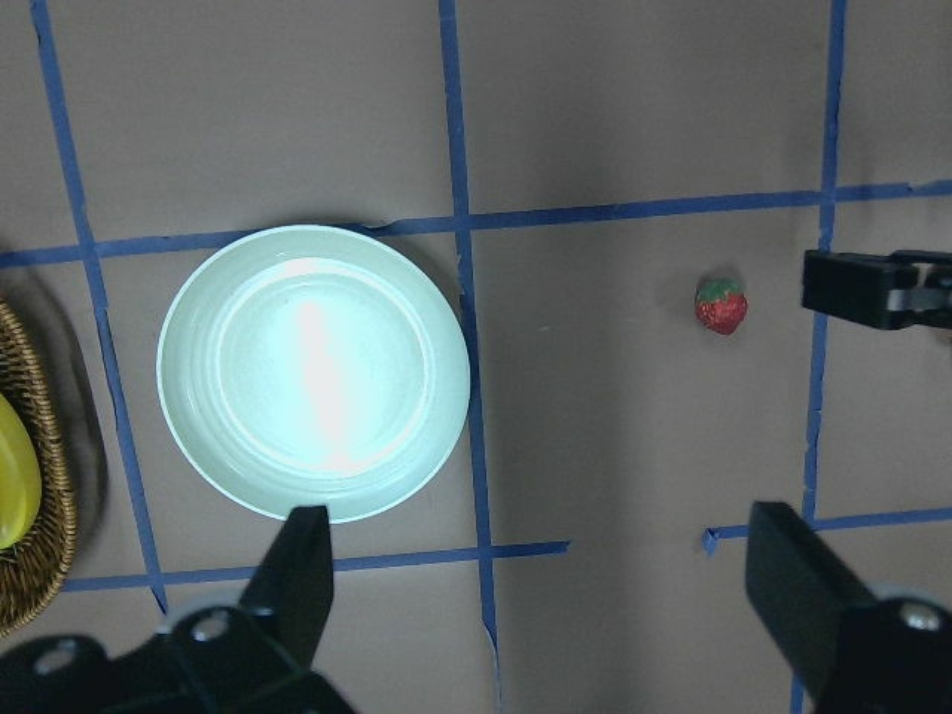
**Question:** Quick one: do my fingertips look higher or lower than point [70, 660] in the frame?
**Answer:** higher

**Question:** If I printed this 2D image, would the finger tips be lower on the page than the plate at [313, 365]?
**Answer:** yes

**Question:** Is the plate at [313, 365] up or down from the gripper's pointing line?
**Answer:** down

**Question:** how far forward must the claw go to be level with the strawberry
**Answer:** 0.291 m

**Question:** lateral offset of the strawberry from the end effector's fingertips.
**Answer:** right by 0.128 m

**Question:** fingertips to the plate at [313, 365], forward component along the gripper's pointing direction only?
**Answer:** 0.296 m

